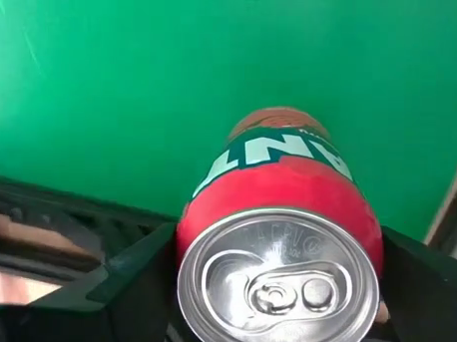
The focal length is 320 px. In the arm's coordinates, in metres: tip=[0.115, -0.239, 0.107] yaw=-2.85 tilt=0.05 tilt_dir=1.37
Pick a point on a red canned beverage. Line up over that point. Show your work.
Red canned beverage: at (274, 200)
Going straight down, the gripper lands at: (277, 238)
Error right in the image ≈ -0.003 m
Error up in the image ≈ 0.025 m
Image right, in the arm's axes = (cos(yaw), sin(yaw)) = (cos(-2.85), sin(-2.85)) = (-0.958, -0.287)
Image up, in the arm's axes = (-sin(yaw), cos(yaw)) = (0.287, -0.958)
Move = error right · image right + error up · image up = -0.003 · (-0.958, -0.287) + 0.025 · (0.287, -0.958) = (0.010, -0.023) m
Target = tip + move = (0.115, -0.239) + (0.010, -0.023) = (0.125, -0.262) m
Distance to move = √(0.010² + (-0.023)²) = 0.025 m
Lined up to begin with (within 0.02 m)? 0.025 ≥ 0.02, so no
